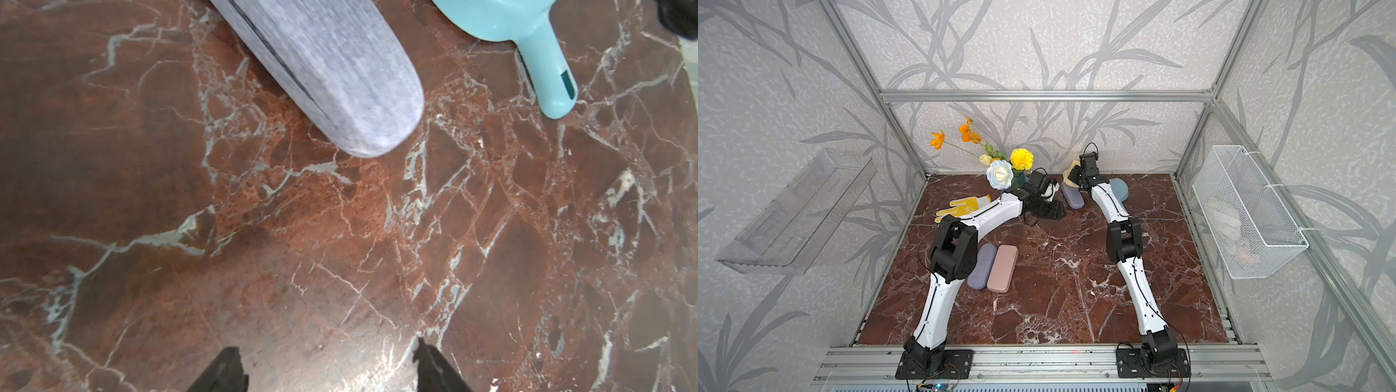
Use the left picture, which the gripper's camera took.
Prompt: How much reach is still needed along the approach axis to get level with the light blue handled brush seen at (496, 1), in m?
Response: 0.162

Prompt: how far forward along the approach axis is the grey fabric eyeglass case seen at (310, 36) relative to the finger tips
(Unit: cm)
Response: 8.4

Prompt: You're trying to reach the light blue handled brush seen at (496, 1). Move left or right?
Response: right

